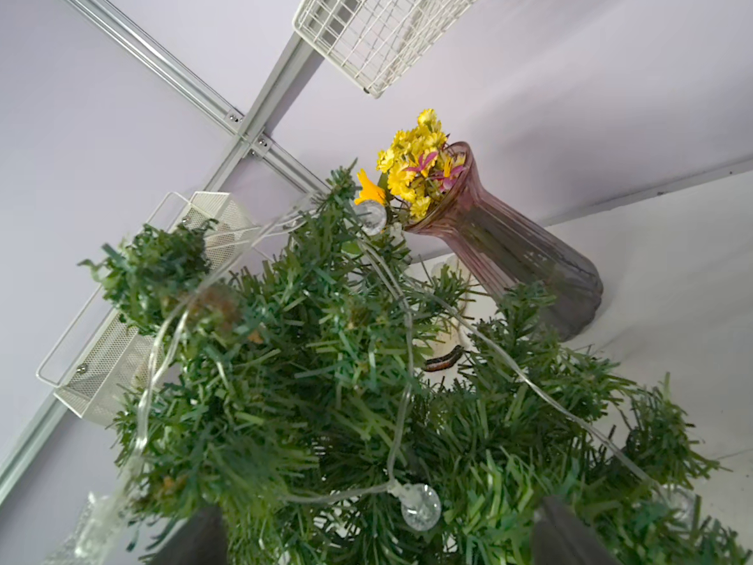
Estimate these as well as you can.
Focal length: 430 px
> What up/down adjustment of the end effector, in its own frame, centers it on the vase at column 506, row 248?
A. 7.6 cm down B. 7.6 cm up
A. 7.6 cm down
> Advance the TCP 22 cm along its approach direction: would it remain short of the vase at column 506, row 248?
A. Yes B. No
A. Yes
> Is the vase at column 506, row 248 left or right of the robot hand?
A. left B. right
B. right
